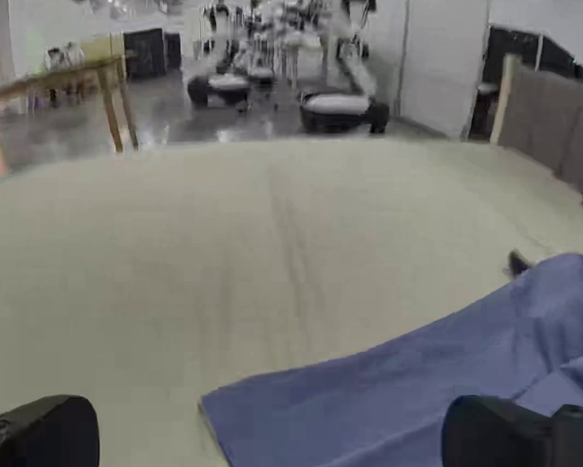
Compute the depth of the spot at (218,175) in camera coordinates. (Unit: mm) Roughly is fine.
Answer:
roughly 610 millimeters
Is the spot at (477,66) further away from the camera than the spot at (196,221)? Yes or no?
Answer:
yes
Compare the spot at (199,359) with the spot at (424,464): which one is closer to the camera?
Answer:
the spot at (424,464)
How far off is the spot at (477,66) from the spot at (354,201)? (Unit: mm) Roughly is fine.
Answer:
roughly 2515 millimeters
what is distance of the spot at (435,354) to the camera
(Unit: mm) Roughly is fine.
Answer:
roughly 263 millimeters
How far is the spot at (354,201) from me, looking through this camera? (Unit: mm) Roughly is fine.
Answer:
roughly 536 millimeters
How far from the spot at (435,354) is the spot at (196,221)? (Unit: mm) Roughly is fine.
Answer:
roughly 366 millimeters
